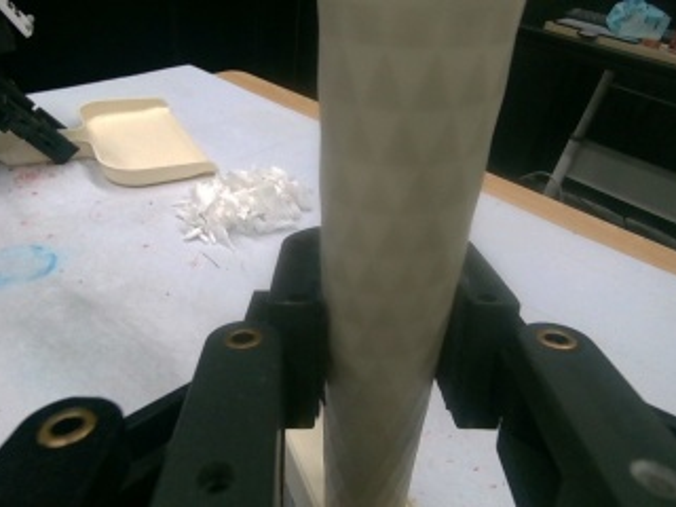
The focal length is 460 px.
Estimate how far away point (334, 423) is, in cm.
9.4
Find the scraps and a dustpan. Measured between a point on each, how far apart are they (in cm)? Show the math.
Scraps: pixel (241, 201), depth ≈ 41.2 cm
Dustpan: pixel (142, 136), depth ≈ 49.4 cm
Offset across the image ≈ 14.8 cm
Depth offset = 49.4 − 41.2 = 8.2 cm
Total distance = √(offset across the image² + depth offset²) = √(14.8² + 8.2²) = 16.9 cm
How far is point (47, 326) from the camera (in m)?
0.282
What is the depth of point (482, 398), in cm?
8.1
